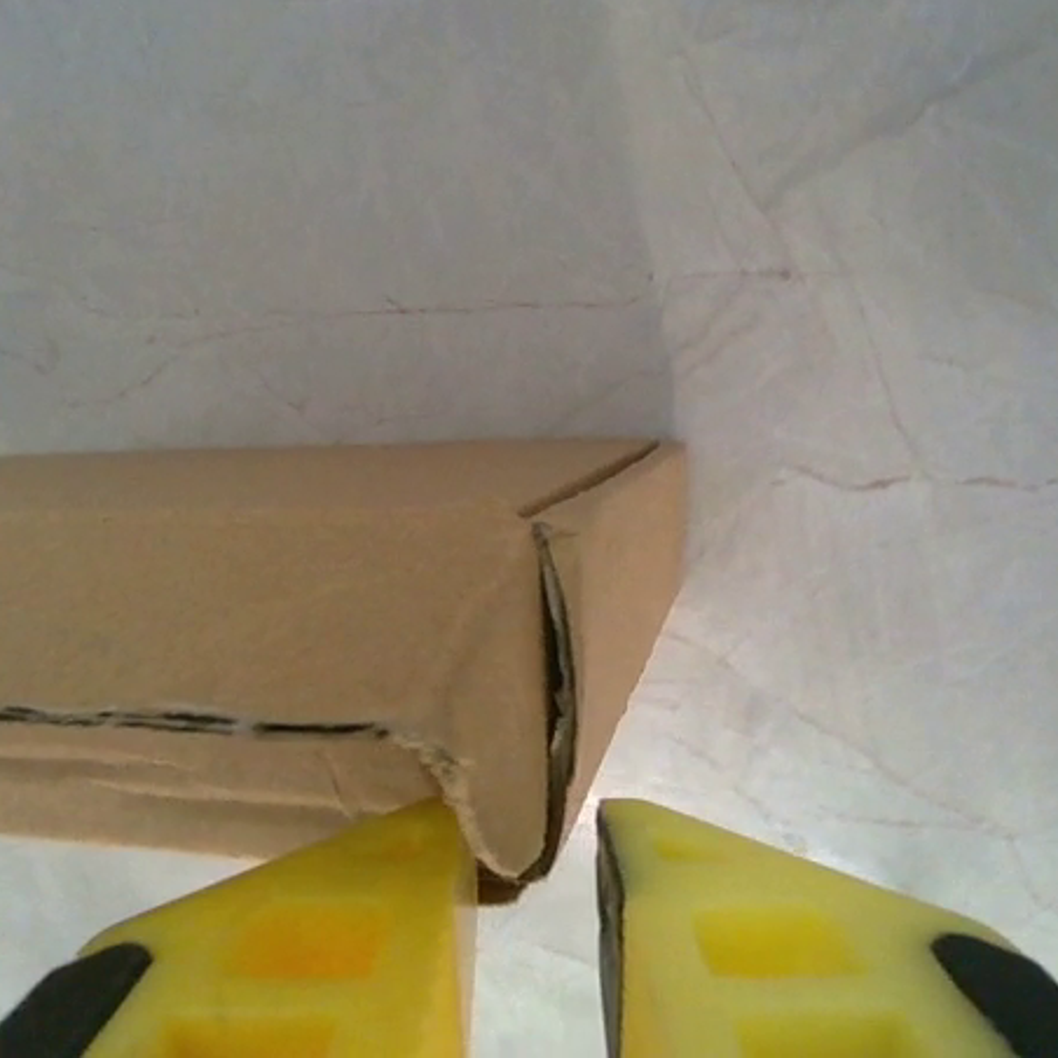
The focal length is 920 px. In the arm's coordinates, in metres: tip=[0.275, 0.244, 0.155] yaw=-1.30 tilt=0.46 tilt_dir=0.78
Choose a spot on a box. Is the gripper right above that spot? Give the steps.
Box: pixel (394, 658)
Where the gripper would land: (535, 846)
Gap right in the picture: about -0.009 m
Gap up in the picture: about 0.022 m
Picture right, in the arm's axes = (cos(yaw), sin(yaw)) = (cos(-1.30), sin(-1.30)) = (0.267, -0.964)
Picture up, in the arm's axes = (-sin(yaw), cos(yaw)) = (0.964, 0.267)
Move = gap right * picture right + gap up * picture up = -0.009 * (0.267, -0.964) + 0.022 * (0.964, 0.267) = (0.019, 0.015) m
New position = tip + move = (0.275, 0.244) + (0.019, 0.015) = (0.294, 0.259) m
Distance to move = sqrt(0.019^2 + 0.015^2) = 0.024 m
Lined up (within 0.02 m)? 0.024 >= 0.02, so no
